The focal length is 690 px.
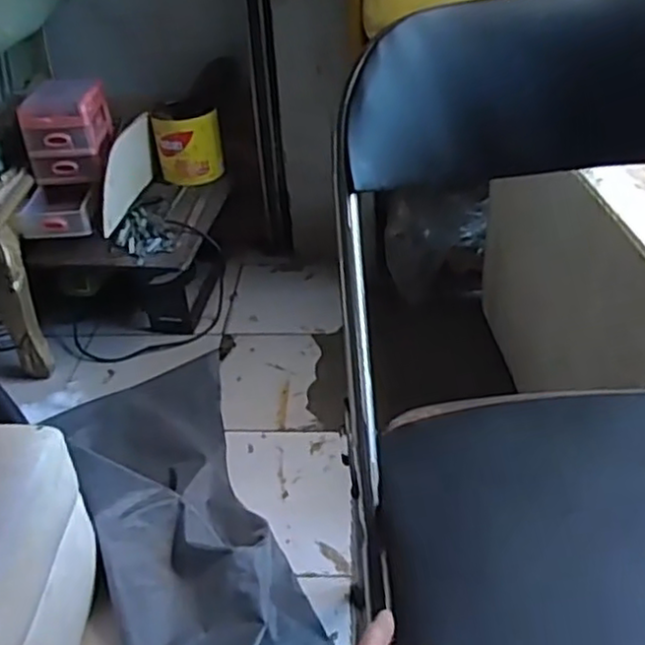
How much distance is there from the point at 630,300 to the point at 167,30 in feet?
3.874

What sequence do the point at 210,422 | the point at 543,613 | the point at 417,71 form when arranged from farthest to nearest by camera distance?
the point at 210,422, the point at 417,71, the point at 543,613

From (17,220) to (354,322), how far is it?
909 millimetres

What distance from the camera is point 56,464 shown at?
0.877 m

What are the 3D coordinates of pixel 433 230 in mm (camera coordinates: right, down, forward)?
(252, -208, 1546)

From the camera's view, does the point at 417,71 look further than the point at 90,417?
No

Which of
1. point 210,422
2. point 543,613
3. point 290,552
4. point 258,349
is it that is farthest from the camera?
point 258,349

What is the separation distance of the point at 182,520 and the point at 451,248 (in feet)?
2.801

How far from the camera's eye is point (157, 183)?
1.539 meters

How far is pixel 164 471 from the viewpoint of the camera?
3.867 feet

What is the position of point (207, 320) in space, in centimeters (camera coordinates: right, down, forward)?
(-26.1, -0.5, 155.6)

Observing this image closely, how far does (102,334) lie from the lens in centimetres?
154.7

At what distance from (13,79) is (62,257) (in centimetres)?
41.7

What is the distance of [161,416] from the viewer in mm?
1305

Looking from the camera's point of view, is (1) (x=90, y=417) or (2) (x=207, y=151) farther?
(2) (x=207, y=151)

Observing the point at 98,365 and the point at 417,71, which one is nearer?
the point at 417,71

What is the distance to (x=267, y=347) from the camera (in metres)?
1.458

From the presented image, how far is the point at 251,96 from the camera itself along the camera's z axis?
154.6 centimetres

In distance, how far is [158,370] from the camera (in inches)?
56.22

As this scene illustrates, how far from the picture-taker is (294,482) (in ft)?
3.836

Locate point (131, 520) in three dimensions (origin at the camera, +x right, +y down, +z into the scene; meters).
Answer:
(-0.290, 0.300, 1.051)

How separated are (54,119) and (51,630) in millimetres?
906

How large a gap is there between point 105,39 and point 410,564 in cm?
138.7
